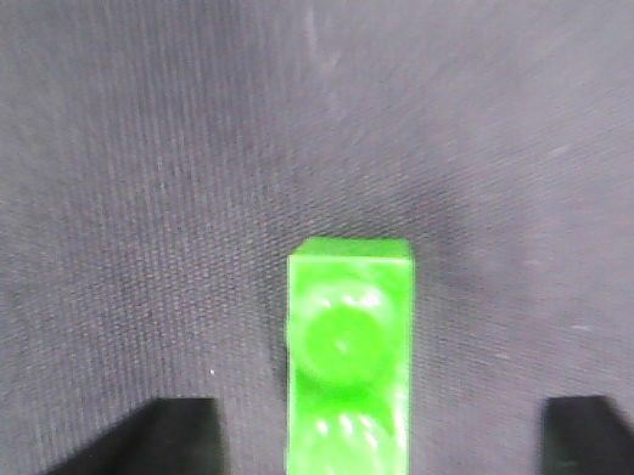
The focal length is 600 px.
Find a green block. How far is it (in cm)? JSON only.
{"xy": [349, 316], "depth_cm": 13.8}
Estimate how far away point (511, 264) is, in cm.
18.3
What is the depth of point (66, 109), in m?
0.175
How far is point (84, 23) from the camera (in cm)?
17.0
